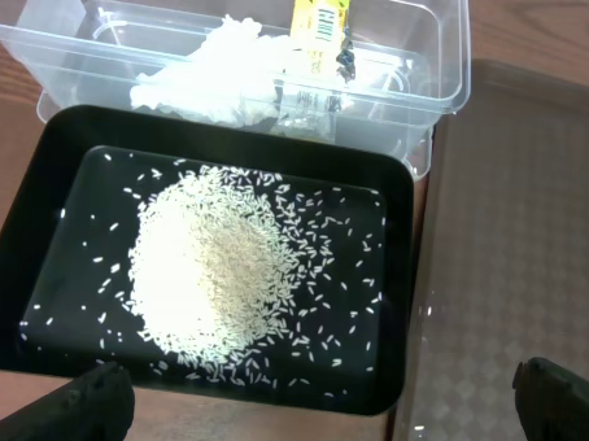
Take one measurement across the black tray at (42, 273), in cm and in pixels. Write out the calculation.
Physical span ~ 27.7 cm
Opposite edges: (1, 232), (409, 284)
Apparent span = sqrt((409 - 1)**2 + (284 - 232)**2) = 411 px
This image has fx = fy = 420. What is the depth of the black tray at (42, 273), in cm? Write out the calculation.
Depth = focal length * physical span / apparent span = 420 * 27.7 / 411 = 28.3 cm
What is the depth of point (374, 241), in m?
0.342
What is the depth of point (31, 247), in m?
0.294
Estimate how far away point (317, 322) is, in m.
0.313
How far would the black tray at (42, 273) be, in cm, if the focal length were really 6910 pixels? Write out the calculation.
Depth = focal length * physical span / apparent span = 6910 * 27.7 / 411 = 465.7 cm
